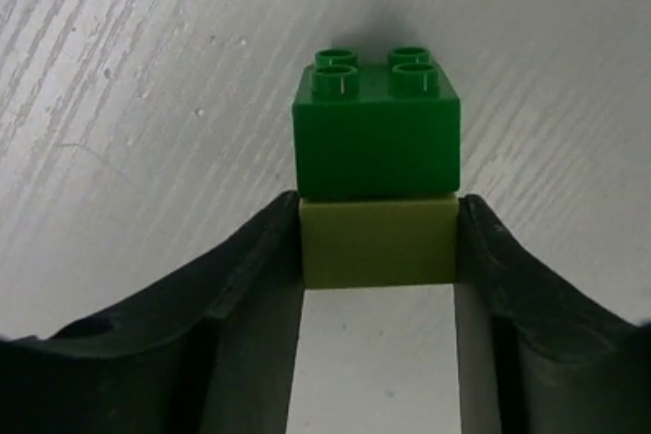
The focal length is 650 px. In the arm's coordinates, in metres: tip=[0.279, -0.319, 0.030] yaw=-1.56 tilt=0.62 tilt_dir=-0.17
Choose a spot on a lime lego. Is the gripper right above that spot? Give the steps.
Lime lego: pixel (378, 241)
Where the gripper would land: (376, 209)
Error right in the picture ≈ -0.002 m
Error up in the picture ≈ 0.002 m
Picture right, in the arm's axes = (cos(yaw), sin(yaw)) = (cos(-1.56), sin(-1.56)) = (0.011, -1.000)
Picture up, in the arm's axes = (-sin(yaw), cos(yaw)) = (1.000, 0.011)
Move = error right × picture right + error up × picture up = -0.002 × (0.011, -1.000) + 0.002 × (1.000, 0.011) = (0.002, 0.002) m
Target = tip + move = (0.279, -0.319) + (0.002, 0.002) = (0.281, -0.317) m
Distance to move = √(0.002² + 0.002²) = 0.003 m
Lined up (within 0.02 m)? 0.003 < 0.02, so yes
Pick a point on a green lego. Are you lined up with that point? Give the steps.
Green lego: pixel (374, 126)
Where the gripper would land: (376, 209)
Error right in the picture ≈ -0.002 m
Error up in the picture ≈ 0.026 m
Picture right, in the arm's axes = (cos(yaw), sin(yaw)) = (cos(-1.56), sin(-1.56)) = (0.011, -1.000)
Picture up, in the arm's axes = (-sin(yaw), cos(yaw)) = (1.000, 0.011)
Move = error right × picture right + error up × picture up = -0.002 × (0.011, -1.000) + 0.026 × (1.000, 0.011) = (0.026, 0.002) m
Target = tip + move = (0.279, -0.319) + (0.026, 0.002) = (0.305, -0.317) m
Distance to move = √(0.026² + 0.002²) = 0.026 m
Lined up (within 0.02 m)? 0.026 ≥ 0.02, so no
